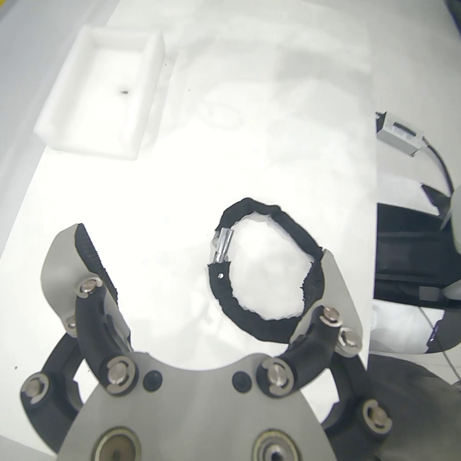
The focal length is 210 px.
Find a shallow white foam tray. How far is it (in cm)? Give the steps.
Position in the image: (99, 93)
Opposite edges: (57, 78), (153, 102)
Apparent size = √((153 - 57)² + (102 - 78)²) = 99 px
Actual size ≈ 17.0 cm
Distance from the camera = focal length · actual size / apparent size = 210 · 17.0 / 99 = 36.1 cm
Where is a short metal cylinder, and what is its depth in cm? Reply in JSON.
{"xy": [224, 247], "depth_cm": 29.5}
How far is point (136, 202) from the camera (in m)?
0.340
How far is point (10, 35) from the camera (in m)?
1.245
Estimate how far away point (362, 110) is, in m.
0.397
